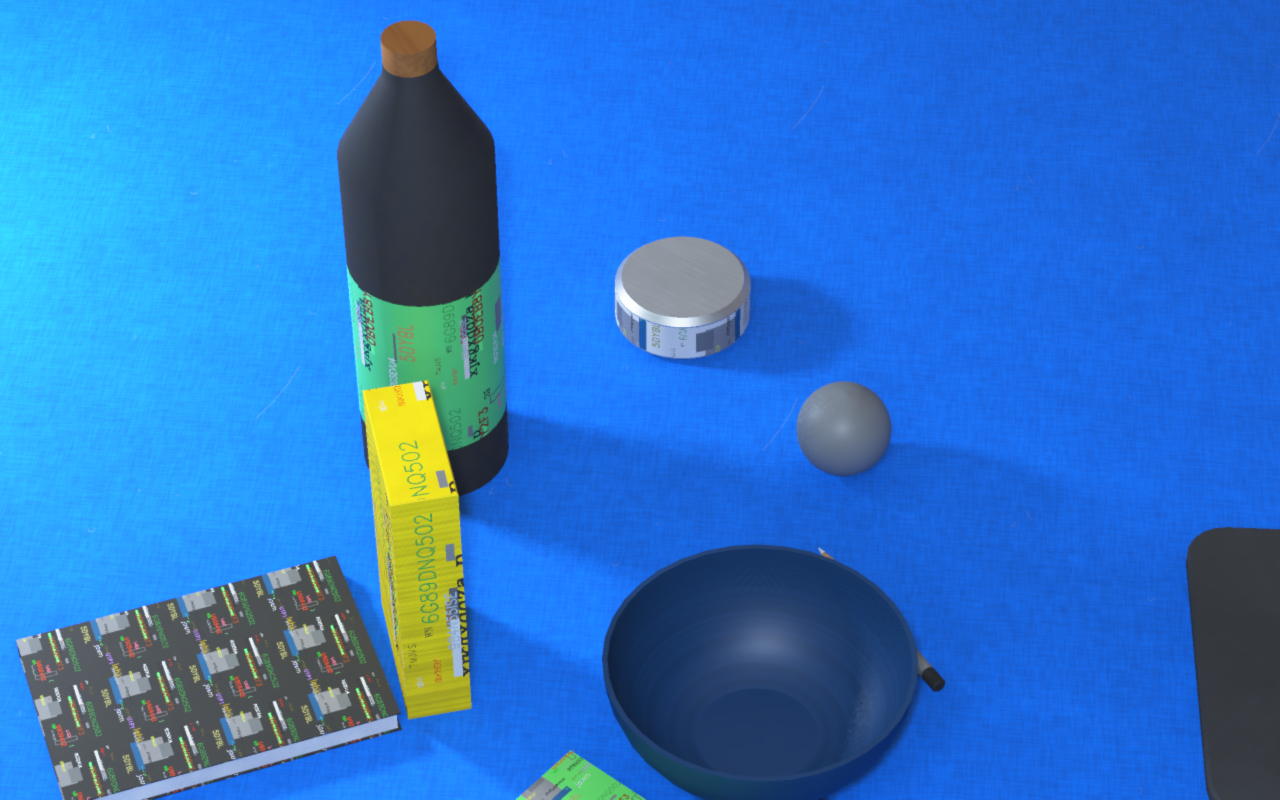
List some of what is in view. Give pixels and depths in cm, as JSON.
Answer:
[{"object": "book", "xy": [208, 685], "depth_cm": 176.2}, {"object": "box", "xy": [418, 548], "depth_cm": 167.0}]

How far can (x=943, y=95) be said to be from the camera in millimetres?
2166

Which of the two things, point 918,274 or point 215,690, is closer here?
point 215,690

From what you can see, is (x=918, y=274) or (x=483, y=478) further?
(x=918, y=274)

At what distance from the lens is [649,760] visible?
167.6 centimetres

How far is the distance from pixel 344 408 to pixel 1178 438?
0.510 meters

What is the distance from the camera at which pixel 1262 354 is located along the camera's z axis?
6.482 ft

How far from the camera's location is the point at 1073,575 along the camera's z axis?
6.036 feet

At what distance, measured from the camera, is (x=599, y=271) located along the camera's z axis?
203.5cm

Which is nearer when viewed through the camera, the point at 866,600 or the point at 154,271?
the point at 866,600

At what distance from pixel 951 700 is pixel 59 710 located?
0.496m

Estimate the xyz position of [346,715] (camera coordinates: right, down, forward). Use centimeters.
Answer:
(-16.2, 17.4, 174.6)

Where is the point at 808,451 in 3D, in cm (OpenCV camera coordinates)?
(10.0, 3.1, 187.6)

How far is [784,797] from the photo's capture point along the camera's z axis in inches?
65.28

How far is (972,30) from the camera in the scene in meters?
2.219

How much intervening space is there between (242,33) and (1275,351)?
0.754 metres

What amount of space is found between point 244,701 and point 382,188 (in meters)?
0.295

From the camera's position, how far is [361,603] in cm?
182.6
